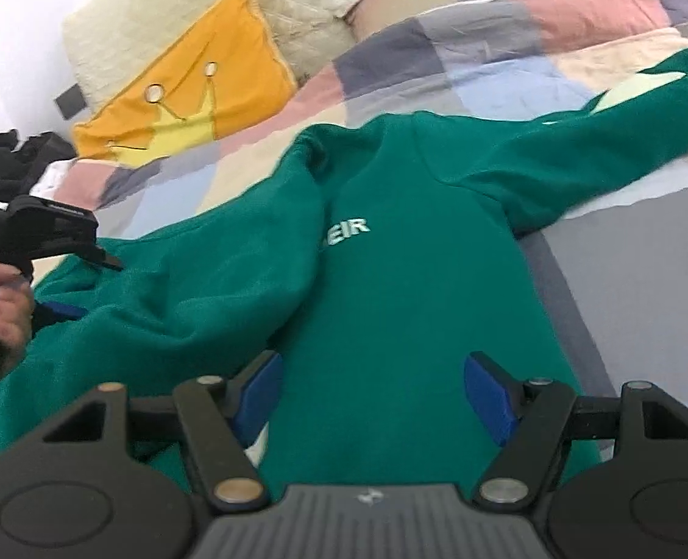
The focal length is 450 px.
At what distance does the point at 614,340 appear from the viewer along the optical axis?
0.682 ft

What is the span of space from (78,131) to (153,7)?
14.99 inches

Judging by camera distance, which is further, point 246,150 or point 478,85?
point 246,150

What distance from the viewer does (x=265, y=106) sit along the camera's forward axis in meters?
0.842

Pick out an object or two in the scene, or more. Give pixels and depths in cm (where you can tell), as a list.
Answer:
- patchwork bedcover [670, 253]: 23.5 cm
- large green sweatshirt [396, 290]
- orange cushion [195, 77]: 86.4 cm

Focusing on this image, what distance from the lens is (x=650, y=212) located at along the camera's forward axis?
0.890ft

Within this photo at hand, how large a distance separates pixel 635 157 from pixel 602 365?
20.3 centimetres

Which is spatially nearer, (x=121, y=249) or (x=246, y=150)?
(x=121, y=249)

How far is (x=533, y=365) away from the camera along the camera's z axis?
0.188 m

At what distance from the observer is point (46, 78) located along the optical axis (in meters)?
1.128

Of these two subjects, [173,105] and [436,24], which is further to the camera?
[173,105]

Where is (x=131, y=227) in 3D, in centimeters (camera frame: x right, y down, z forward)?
(-34.2, -7.9, 66.4)

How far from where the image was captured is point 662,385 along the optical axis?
0.574ft

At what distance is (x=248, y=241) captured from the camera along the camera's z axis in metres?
0.340

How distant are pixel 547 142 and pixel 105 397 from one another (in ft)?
1.098

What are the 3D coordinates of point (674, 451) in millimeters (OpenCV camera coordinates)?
(53, 29, 55)

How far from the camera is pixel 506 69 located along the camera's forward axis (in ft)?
1.885

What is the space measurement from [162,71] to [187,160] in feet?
0.995
